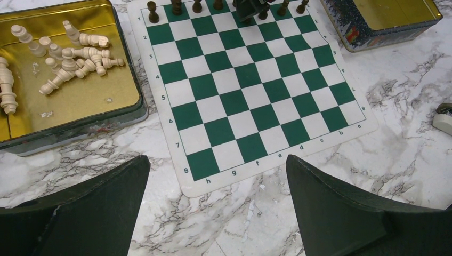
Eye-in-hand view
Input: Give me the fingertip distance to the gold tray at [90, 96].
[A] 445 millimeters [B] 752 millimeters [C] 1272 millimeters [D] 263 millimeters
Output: D
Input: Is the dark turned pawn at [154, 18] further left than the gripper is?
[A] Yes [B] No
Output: A
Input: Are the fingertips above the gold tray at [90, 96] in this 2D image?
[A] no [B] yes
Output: A
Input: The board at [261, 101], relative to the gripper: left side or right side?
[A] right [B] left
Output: A
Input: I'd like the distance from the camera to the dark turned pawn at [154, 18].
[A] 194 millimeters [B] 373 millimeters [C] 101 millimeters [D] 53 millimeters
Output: B
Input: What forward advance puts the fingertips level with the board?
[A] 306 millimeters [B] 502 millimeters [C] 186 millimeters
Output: C
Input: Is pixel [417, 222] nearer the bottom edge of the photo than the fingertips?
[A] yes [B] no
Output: A
